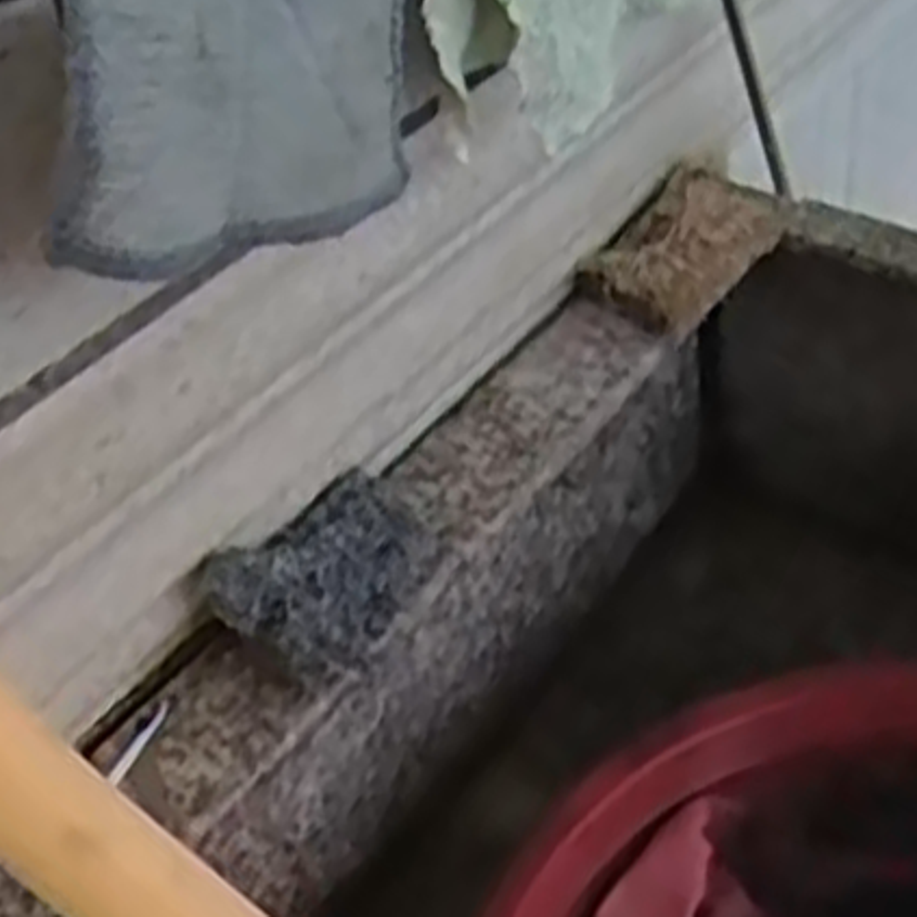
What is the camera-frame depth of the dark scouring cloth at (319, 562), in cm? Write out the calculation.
Opposite edges: (237, 633), (420, 522)
Real span across the view ≈ 8.5 cm
Span in the image = √((420 − 237)² + (633 − 522)²) = 214 px
Focal length ≈ 1540 px
Depth = focal length × real span / span in the image = 1540 × 8.5 / 214 = 61.2 cm
